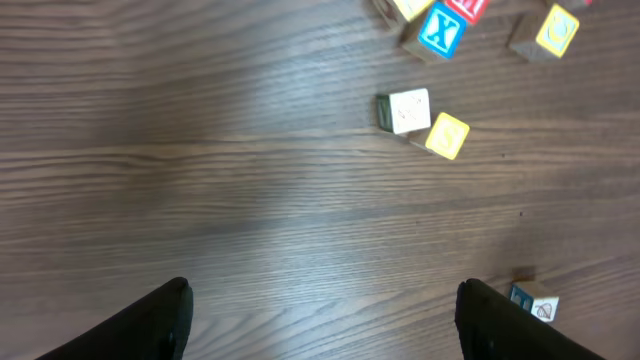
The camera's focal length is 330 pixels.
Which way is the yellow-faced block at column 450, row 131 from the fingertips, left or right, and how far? Right by 10.3 centimeters
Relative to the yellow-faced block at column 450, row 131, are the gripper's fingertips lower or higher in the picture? Lower
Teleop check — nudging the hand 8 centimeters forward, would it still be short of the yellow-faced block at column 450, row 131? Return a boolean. True
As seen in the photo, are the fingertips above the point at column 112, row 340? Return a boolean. True
